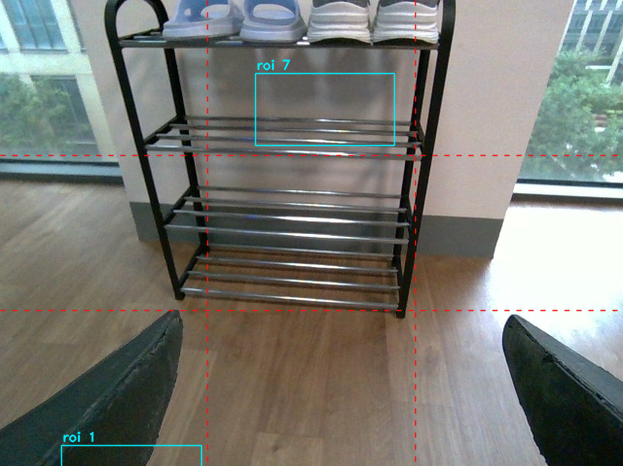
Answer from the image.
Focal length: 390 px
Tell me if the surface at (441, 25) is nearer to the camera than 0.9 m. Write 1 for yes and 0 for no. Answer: 1
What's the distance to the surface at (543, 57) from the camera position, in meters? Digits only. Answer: 0.712
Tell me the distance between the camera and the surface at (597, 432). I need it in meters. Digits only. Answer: 0.070
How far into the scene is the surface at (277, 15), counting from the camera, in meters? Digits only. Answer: 0.546
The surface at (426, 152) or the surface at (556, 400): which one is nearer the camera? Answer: surface at (556, 400)
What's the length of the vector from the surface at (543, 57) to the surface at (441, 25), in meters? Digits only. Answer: 0.307
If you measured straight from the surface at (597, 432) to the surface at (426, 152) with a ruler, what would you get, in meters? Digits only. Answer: 0.589
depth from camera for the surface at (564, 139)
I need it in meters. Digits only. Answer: 1.188
